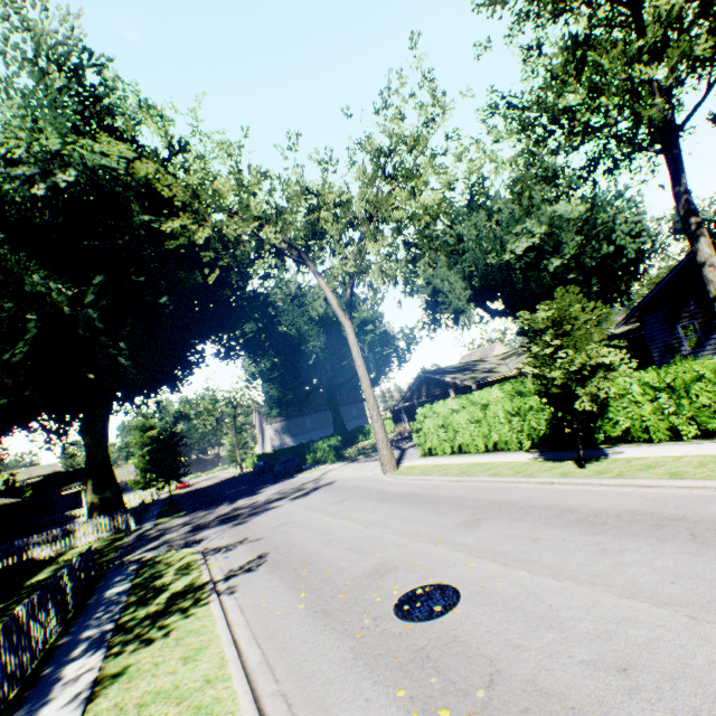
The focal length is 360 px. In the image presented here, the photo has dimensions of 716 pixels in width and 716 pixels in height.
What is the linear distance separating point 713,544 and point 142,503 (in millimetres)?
42075

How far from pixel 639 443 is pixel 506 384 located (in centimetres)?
1154

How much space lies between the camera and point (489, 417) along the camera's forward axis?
1670 cm

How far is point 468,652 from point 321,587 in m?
3.90

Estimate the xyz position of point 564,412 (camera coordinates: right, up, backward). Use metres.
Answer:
(6.08, -1.60, -10.54)

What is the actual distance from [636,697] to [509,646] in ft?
4.44

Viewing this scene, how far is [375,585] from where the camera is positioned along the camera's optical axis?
6.95 m

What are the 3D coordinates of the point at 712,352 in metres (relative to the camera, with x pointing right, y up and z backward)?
(17.43, 0.25, -17.62)

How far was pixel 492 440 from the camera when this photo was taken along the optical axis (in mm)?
17828

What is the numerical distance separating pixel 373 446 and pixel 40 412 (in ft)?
93.9

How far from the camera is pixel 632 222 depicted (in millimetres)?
30547

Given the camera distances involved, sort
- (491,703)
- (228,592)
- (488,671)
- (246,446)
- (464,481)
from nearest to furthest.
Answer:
(491,703) → (488,671) → (228,592) → (464,481) → (246,446)

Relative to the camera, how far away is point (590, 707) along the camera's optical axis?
335 cm

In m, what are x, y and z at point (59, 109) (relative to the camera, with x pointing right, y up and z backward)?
(-16.08, 13.43, -19.31)

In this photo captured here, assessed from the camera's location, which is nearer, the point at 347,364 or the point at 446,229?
the point at 446,229

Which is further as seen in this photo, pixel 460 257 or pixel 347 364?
pixel 347 364

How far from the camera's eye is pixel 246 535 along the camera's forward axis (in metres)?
14.2

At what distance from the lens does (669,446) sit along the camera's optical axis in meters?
10.2

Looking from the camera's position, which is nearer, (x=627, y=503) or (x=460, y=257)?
(x=627, y=503)

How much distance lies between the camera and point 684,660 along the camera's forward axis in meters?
3.56

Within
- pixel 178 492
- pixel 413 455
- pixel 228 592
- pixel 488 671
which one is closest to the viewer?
pixel 488 671

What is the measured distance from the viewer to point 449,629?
504cm

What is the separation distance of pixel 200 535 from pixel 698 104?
90.8 feet
